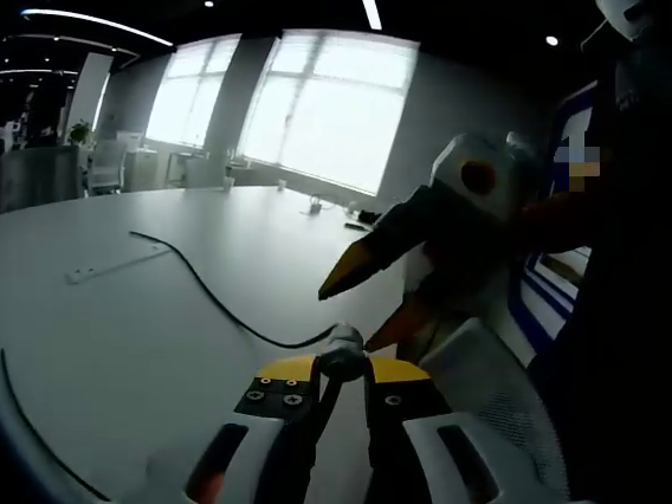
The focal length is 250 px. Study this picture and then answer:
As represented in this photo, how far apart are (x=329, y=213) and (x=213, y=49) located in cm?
394.8

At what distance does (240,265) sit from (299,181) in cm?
234.4

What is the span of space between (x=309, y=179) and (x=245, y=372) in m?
2.625

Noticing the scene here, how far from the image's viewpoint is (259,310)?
452 mm

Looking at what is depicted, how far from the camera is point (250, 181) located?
2.817 m

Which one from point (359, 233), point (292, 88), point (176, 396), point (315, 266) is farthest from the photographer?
point (292, 88)

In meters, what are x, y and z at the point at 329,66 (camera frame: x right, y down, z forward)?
(-0.091, -2.220, 2.408)

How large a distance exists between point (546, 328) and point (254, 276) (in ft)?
6.040

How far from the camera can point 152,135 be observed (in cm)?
347.9

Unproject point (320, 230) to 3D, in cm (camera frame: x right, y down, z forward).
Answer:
(-7.4, -10.1, 114.8)

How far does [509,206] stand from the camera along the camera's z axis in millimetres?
144

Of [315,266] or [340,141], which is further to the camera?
[340,141]

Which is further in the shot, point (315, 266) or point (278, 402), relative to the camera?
point (315, 266)

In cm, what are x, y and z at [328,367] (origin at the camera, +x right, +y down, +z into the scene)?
(-0.4, 5.2, 10.3)

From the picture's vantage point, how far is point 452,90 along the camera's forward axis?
1.995 metres

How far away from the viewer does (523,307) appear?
160.0 centimetres

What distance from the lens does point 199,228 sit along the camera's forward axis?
2.386 ft

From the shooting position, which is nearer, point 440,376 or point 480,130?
point 440,376

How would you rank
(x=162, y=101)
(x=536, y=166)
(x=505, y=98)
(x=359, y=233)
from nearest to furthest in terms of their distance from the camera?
(x=536, y=166) < (x=359, y=233) < (x=505, y=98) < (x=162, y=101)

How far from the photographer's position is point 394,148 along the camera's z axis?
2362 mm

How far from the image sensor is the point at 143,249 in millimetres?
490

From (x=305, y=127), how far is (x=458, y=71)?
1882 millimetres

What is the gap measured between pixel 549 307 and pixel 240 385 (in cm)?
192.0
